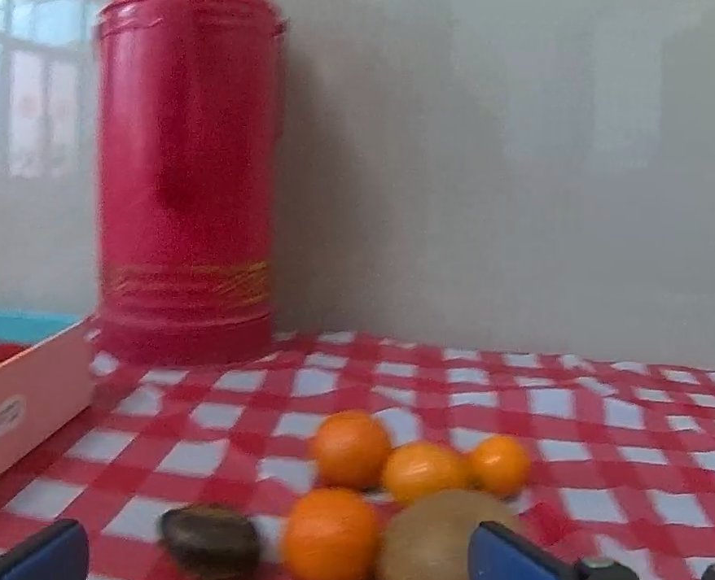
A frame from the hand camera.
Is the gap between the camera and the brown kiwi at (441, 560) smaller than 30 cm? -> Yes
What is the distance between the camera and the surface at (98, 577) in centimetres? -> The camera is 19.9 cm from the surface at (98, 577).
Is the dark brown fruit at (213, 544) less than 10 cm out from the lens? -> No
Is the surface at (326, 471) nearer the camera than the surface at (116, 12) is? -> Yes
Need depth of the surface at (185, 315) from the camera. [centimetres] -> It's roughly 43.2 cm from the lens.
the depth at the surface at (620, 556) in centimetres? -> Looks like 22.7 cm.
